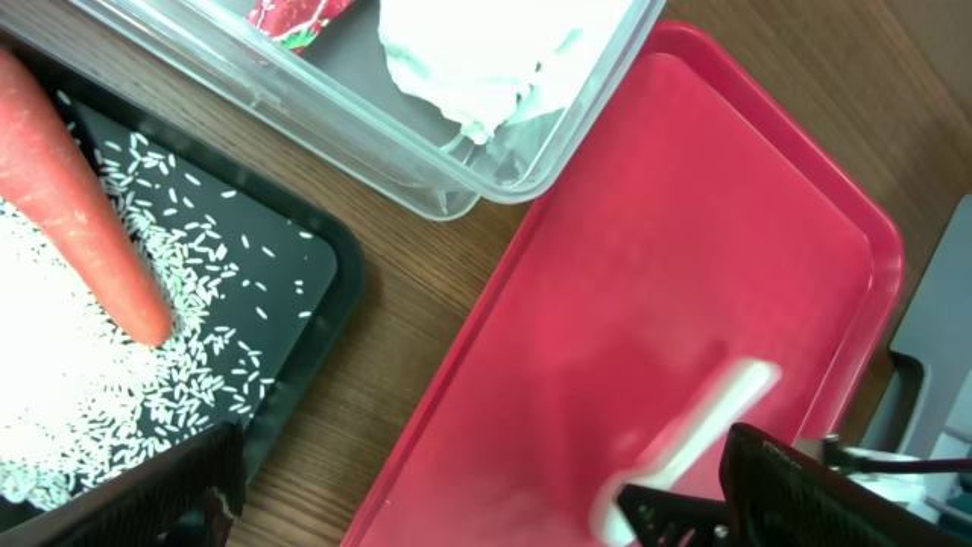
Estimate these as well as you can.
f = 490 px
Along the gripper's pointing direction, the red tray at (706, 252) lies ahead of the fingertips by 23.3cm.
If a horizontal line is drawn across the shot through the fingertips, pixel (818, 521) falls below it.
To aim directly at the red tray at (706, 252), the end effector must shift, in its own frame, down.
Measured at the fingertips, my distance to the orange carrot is 20.2cm.
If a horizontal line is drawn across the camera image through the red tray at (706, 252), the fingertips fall below it.
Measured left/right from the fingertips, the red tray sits 14.9cm right.
